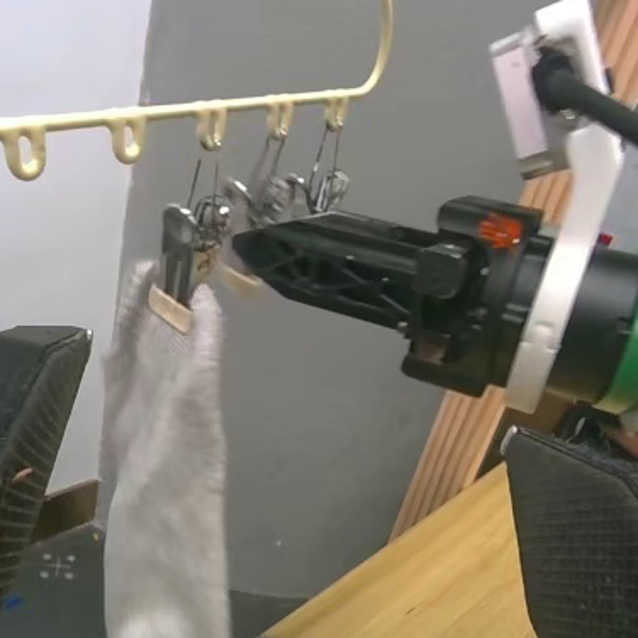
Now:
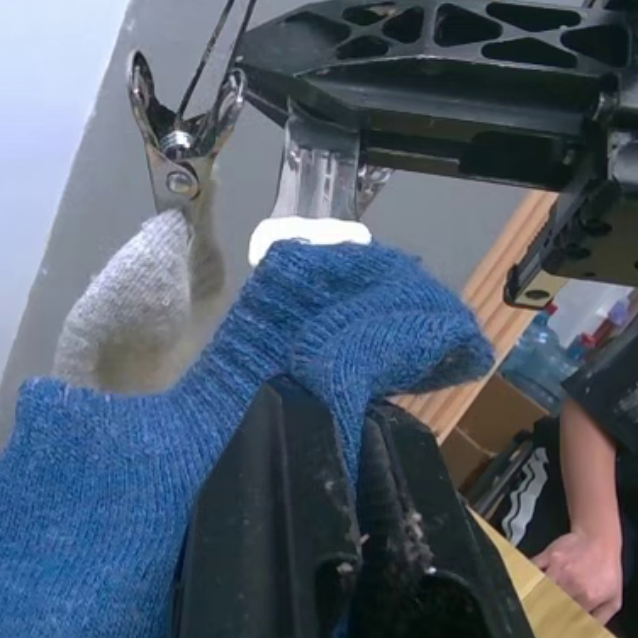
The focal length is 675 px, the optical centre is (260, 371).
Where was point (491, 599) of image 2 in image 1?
on the gripper
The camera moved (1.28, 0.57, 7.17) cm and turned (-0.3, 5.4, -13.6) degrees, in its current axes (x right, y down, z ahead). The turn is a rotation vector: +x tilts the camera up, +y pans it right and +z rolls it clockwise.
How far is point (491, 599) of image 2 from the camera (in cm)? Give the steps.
Match in image 1: it moves with the camera, so can't triangulate
Depth by eye ≈ 6.2 cm
